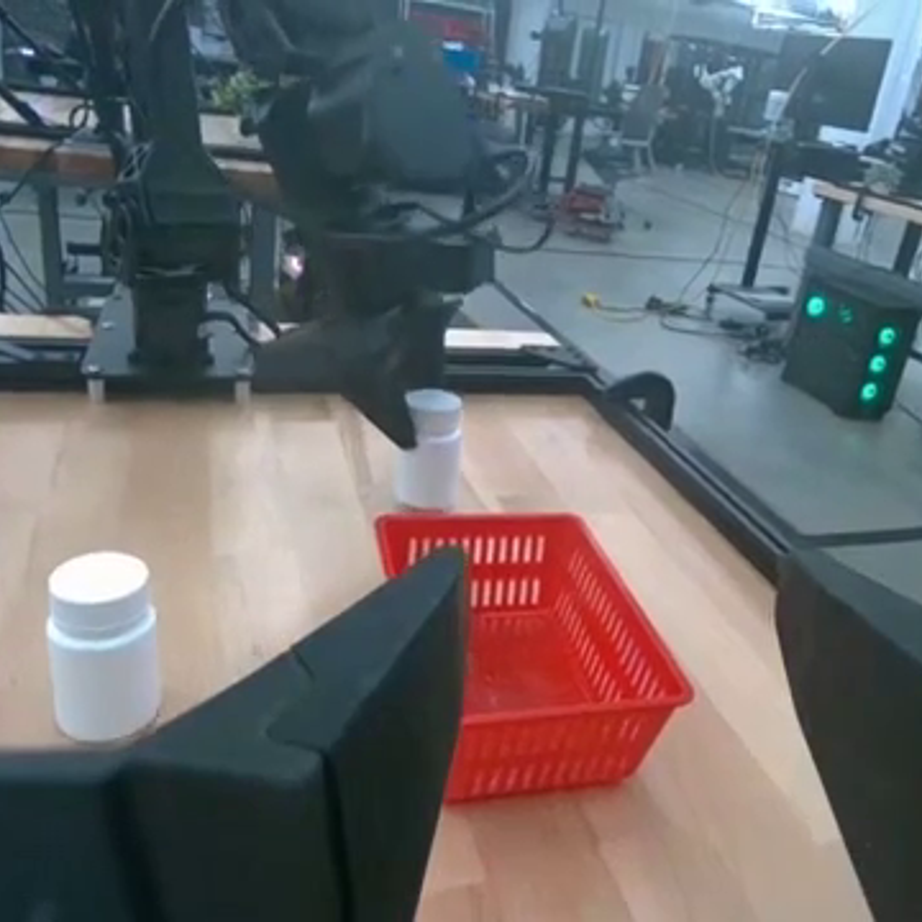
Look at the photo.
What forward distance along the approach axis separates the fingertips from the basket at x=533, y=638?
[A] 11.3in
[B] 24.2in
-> A
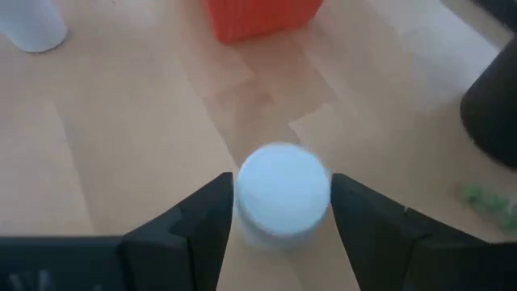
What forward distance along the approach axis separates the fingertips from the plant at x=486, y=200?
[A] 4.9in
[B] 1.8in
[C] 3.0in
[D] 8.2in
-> B
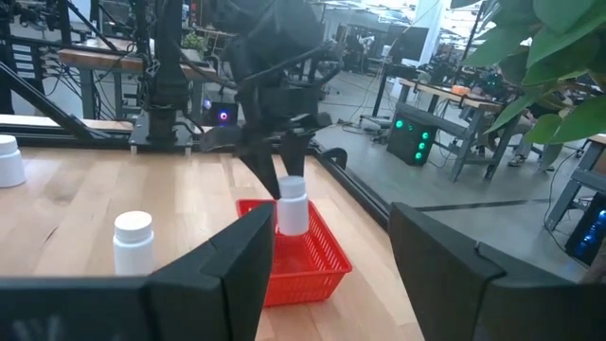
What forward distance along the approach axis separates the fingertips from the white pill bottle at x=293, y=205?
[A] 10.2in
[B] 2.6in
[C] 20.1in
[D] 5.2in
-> A
